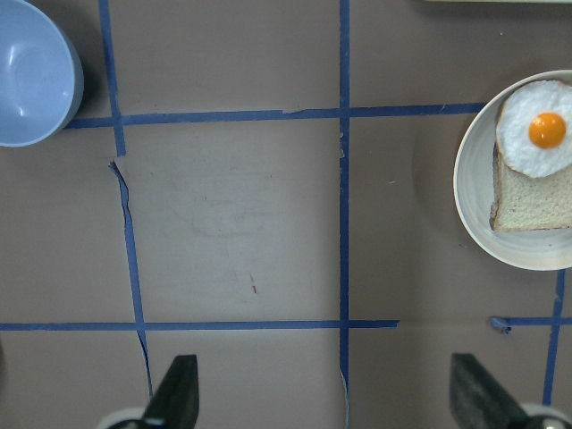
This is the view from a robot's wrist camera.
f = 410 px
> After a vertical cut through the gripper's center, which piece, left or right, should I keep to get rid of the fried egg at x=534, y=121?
Left.
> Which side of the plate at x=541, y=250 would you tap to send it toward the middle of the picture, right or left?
Right.
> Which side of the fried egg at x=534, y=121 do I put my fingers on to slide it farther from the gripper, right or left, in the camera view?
Left.
